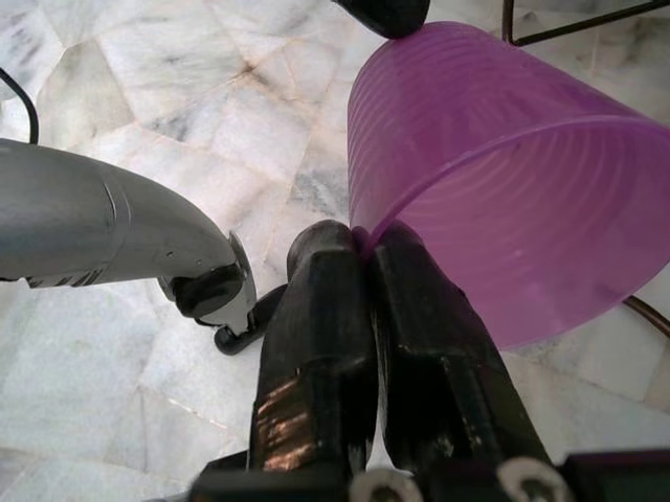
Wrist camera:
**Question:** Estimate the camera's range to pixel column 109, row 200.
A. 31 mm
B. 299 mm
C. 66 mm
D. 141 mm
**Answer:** B. 299 mm

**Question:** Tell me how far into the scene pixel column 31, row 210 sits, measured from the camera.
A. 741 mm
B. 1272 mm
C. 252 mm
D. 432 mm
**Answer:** C. 252 mm

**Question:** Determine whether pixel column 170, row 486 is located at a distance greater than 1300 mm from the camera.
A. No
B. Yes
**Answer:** A. No

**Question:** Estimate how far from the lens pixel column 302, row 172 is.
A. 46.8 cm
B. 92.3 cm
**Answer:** B. 92.3 cm

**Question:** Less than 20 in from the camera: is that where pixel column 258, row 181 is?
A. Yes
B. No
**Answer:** B. No

